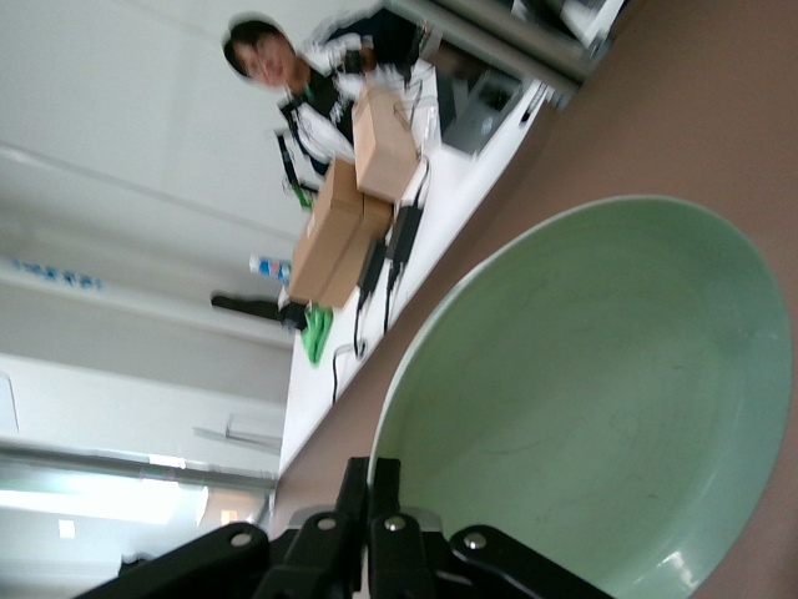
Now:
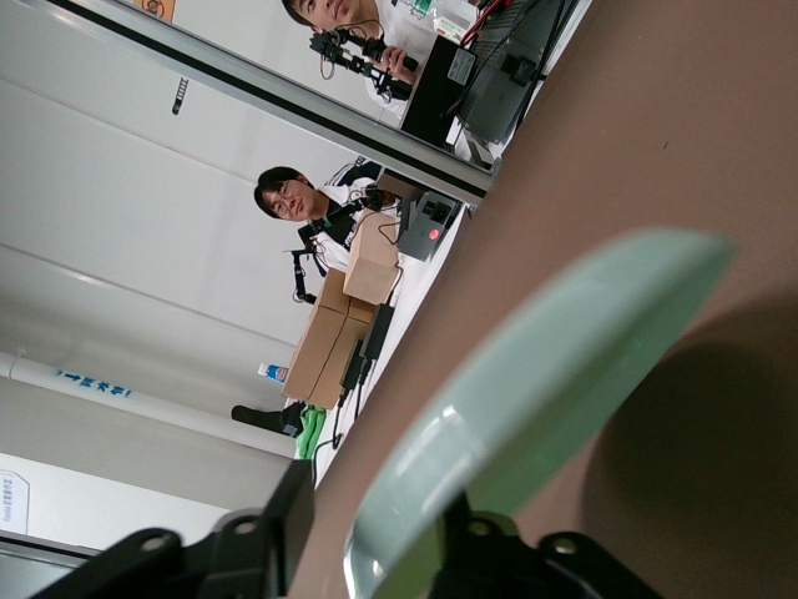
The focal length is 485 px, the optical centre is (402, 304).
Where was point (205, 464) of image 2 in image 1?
[189, 351]
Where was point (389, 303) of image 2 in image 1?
[417, 204]
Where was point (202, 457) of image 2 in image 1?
[185, 344]
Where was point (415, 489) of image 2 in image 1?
out of view
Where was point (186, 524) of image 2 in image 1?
[177, 408]
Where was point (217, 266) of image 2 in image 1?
[179, 142]
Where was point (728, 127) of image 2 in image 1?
out of view
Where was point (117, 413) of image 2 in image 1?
[89, 304]
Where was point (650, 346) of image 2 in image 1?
out of view
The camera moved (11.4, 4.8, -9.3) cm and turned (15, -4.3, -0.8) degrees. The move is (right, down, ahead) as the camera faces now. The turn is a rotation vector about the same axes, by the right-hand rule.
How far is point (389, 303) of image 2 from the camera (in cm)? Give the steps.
Same point in image 1: (417, 204)
Lens distortion: small
Corrected for the turn = (417, 204) rotated by (-15, 4.3, 0.8) degrees = (454, 333)
Disparity in x = 454 - 389 = 65 px
Pixels from centre = 454 - 402 = 52 px
Depth = (focal length * move right - pixels from centre * move ahead) / disparity = (485 * 11.4 - 52 * (-9.3)) / 65 = (5529 - (-483.6)) / 65 = 6012.6 / 65 = 92.5 cm
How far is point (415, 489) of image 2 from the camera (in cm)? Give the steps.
Same point in image 1: out of view, so can't triangulate
Depth: about 13.1 cm
